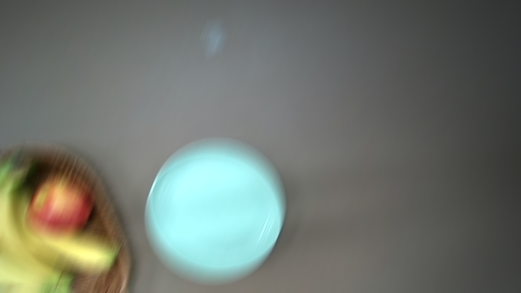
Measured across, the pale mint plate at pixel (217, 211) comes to 19.9cm.
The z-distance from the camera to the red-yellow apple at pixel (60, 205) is 47.9cm.
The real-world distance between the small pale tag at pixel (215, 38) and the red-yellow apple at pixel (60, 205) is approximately 30.8cm.
